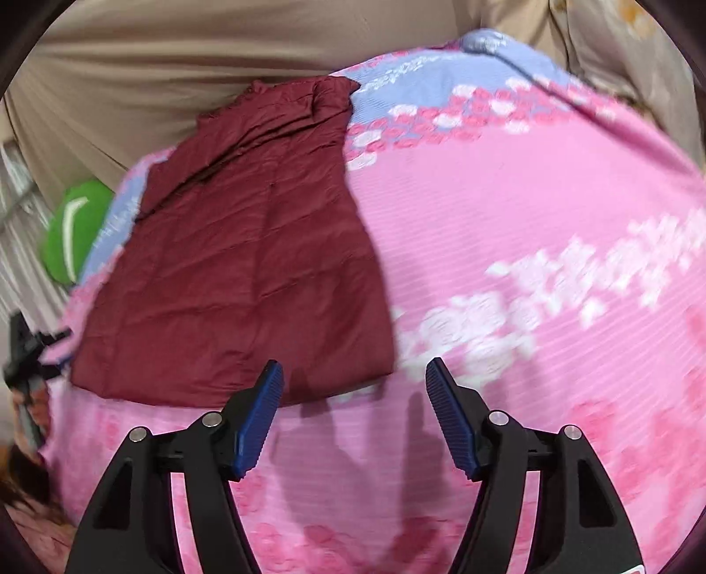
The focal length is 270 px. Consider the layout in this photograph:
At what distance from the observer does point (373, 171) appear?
244mm

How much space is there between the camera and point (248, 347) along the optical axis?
0.173 metres

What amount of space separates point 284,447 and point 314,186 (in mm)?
230

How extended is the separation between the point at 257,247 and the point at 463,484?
23.0 centimetres

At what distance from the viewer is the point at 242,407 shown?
0.258ft

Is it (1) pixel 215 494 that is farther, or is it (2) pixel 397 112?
(2) pixel 397 112

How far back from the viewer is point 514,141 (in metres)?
0.214

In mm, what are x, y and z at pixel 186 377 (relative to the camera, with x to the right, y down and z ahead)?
(-129, 61, 174)

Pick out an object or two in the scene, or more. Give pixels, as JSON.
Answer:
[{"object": "green cushion", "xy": [73, 230]}]

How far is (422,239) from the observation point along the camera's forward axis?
184 millimetres

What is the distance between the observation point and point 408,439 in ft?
0.409

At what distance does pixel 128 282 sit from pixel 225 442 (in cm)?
37.7

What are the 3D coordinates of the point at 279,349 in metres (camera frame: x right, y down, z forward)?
(-0.046, 0.032, 0.164)

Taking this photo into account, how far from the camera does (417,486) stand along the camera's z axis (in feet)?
0.369

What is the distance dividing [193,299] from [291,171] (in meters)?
0.178

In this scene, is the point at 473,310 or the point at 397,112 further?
the point at 397,112

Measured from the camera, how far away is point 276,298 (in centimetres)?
18.7
